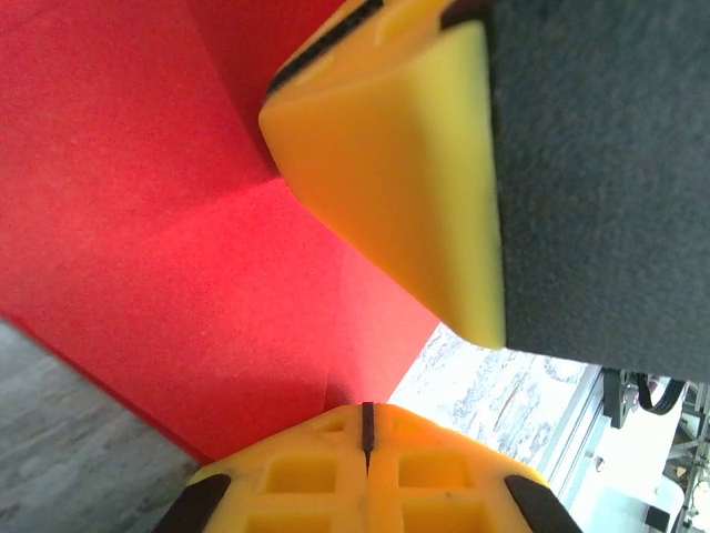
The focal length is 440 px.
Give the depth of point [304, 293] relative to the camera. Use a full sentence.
By my estimate, point [304, 293] is 0.079 metres from the camera.
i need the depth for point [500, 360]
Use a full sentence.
From the viewpoint of this photo, point [500, 360] is 0.150 metres away.
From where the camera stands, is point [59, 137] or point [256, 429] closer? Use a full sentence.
Comparing point [59, 137] with point [256, 429], the nearer to the camera is point [59, 137].
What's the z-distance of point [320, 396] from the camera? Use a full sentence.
The range from the camera to point [320, 396] is 0.087 metres.
